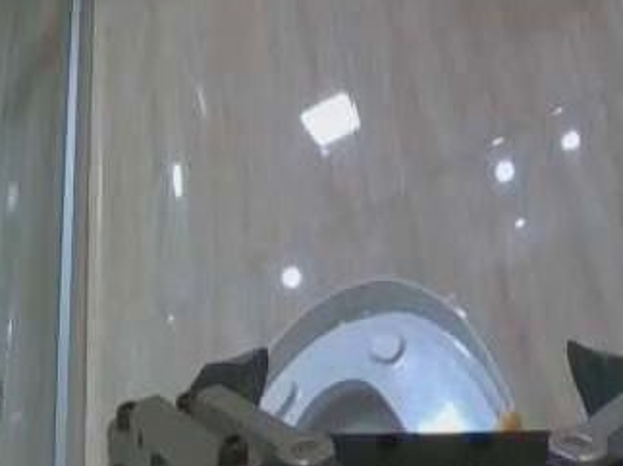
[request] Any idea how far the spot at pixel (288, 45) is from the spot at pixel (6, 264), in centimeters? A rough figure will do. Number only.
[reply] 59
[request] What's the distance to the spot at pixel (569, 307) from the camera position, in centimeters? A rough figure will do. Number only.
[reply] 82
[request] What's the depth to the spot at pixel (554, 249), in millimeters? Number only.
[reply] 860
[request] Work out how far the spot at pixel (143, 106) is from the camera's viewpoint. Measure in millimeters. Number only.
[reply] 1375
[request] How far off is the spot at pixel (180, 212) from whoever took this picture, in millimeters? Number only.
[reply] 1240
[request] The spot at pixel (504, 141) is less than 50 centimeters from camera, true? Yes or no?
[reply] No
